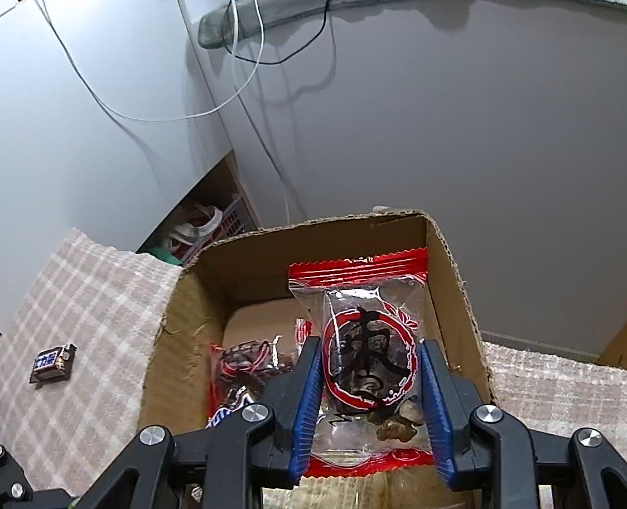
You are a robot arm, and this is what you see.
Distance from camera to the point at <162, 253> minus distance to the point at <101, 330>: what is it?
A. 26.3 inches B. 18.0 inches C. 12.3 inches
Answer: B
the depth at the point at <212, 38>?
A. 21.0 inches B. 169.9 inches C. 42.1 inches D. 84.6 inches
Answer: A
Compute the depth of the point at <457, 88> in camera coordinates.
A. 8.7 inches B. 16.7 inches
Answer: B
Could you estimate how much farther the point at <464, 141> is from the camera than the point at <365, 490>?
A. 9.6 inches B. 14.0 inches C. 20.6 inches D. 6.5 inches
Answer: B
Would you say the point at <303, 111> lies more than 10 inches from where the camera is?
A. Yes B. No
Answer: A
